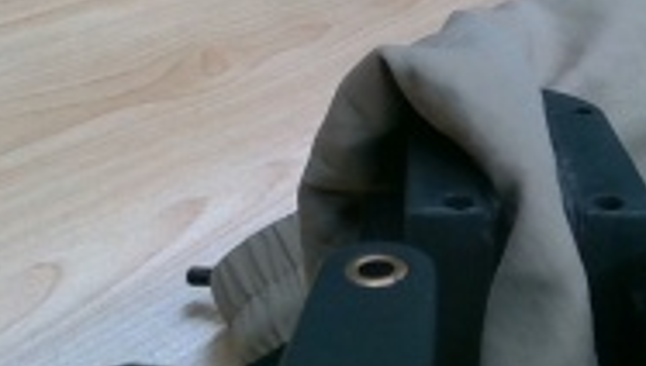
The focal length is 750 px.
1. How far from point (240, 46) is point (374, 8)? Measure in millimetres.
72 mm.
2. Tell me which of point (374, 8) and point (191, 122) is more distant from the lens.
Point (374, 8).
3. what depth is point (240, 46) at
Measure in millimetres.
325 mm.
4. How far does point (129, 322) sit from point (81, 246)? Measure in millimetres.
32 mm.
